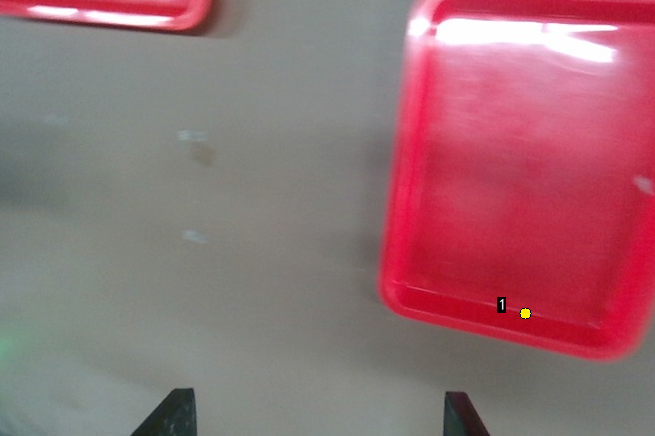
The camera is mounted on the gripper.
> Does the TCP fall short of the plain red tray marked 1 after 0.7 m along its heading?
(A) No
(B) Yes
A
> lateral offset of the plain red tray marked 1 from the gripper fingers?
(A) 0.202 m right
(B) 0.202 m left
A
